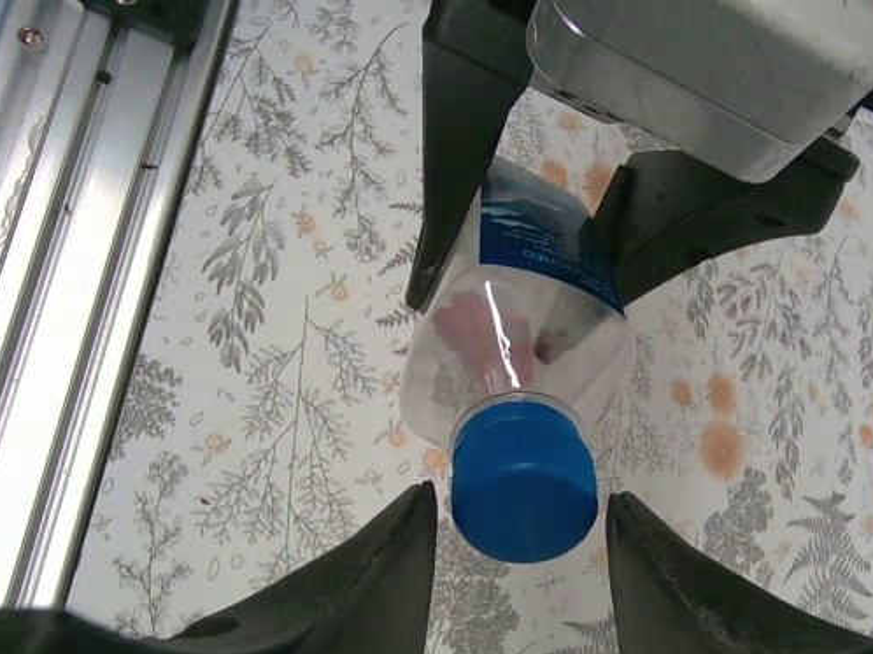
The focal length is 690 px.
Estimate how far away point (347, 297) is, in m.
0.395
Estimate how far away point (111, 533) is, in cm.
32.8
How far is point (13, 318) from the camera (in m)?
0.321
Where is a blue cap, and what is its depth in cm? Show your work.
Pixel: (526, 479)
Edges: (525, 397), (525, 561)
Size in pixels = 561 − 397 = 164 px
Real size ≈ 3.5 cm
Depth = focal length × real size / size in pixels = 690 × 3.5 / 164 = 14.7 cm
